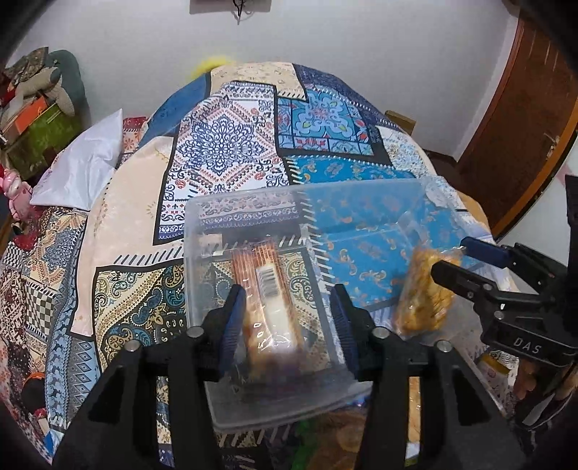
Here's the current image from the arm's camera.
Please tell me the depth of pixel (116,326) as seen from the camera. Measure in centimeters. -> approx. 14.9 cm
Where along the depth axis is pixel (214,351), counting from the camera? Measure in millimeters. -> approx. 64 mm
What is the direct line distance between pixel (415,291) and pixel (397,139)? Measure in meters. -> approx. 0.404 m
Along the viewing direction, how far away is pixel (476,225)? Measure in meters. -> approx. 0.295 m
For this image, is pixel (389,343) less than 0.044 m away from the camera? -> nope
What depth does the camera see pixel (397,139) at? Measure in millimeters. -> approx. 433 mm
